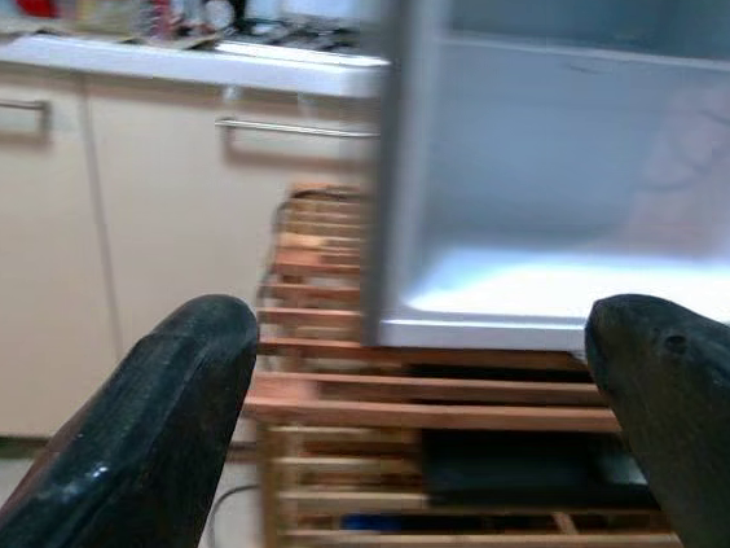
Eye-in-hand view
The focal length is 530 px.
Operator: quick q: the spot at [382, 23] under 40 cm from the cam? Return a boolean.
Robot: true
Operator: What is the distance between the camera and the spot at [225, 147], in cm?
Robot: 77.7
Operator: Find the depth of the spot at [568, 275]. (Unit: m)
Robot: 0.469
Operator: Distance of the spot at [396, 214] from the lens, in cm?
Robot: 34.9
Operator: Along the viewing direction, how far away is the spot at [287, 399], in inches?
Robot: 14.0
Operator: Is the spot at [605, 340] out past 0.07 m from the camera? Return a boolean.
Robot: true
